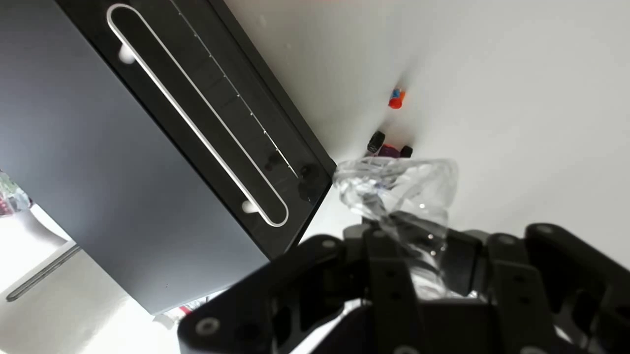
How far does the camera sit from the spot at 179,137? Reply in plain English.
The spot at 179,137 appears at a camera distance of 0.302 meters.
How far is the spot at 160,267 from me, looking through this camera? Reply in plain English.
The spot at 160,267 is at a depth of 0.384 meters.
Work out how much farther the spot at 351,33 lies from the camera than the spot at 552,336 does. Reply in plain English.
The additional distance from the camera to the spot at 351,33, beyond the spot at 552,336, is 0.348 meters.
